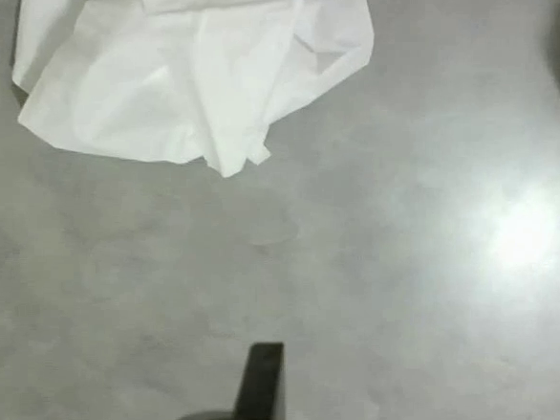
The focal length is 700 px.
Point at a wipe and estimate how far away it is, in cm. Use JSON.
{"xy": [189, 39], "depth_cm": 38.9}
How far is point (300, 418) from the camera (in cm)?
56.6
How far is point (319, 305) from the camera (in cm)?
51.9
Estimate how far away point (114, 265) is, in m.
0.512
